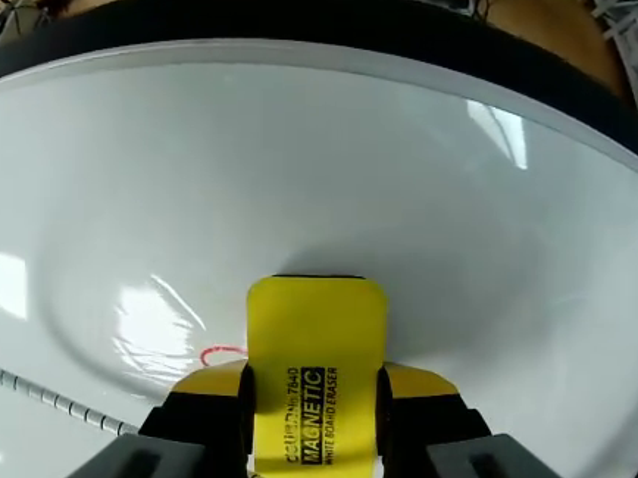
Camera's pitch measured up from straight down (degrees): 3 degrees
